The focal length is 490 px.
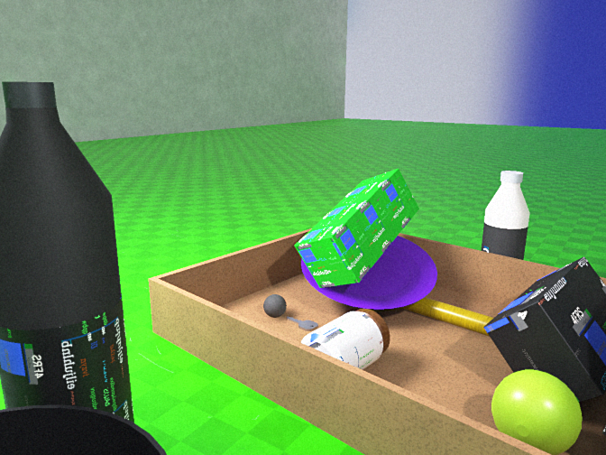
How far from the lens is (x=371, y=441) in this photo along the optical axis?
16.60 inches

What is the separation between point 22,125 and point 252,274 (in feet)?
1.553

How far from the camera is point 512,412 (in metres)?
0.410

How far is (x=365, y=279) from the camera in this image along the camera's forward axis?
0.710 meters

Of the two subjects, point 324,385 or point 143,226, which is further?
point 143,226

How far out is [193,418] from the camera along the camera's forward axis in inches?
18.73

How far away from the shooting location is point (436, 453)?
37.9 centimetres

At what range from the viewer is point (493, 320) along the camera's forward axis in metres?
0.504

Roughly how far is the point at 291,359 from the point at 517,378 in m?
0.201

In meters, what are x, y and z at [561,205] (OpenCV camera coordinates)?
(0.723, -0.062, 1.377)

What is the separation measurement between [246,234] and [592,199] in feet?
3.473

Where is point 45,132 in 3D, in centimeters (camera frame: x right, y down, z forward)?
(-16.6, -6.1, 31.6)

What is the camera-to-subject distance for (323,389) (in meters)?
0.449

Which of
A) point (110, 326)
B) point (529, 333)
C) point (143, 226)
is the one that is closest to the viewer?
point (110, 326)

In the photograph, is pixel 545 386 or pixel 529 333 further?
pixel 529 333

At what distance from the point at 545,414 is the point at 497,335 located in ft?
0.354

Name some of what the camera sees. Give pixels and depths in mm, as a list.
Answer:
- key (304,324): 654 mm
- ball (274,305): 664 mm
- jar (353,338): 507 mm
- box (358,230): 638 mm

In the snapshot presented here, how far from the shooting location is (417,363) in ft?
1.869
